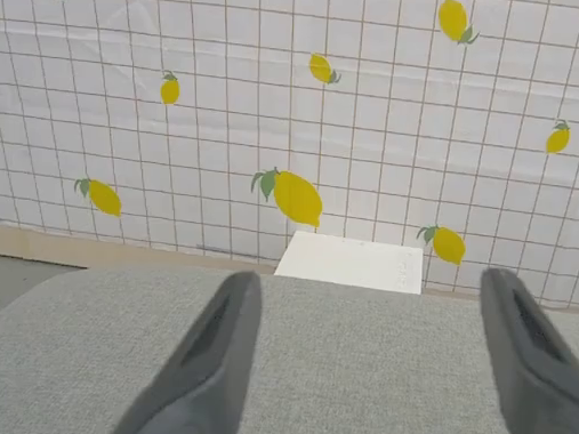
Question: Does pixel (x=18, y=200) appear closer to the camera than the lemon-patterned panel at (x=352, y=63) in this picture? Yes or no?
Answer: No

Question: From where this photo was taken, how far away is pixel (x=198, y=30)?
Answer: 0.855 meters

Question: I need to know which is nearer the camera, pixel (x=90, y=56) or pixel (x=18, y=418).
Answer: Pixel (x=18, y=418)

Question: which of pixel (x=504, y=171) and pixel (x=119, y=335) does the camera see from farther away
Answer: Pixel (x=504, y=171)

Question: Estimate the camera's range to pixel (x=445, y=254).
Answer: 0.918 meters

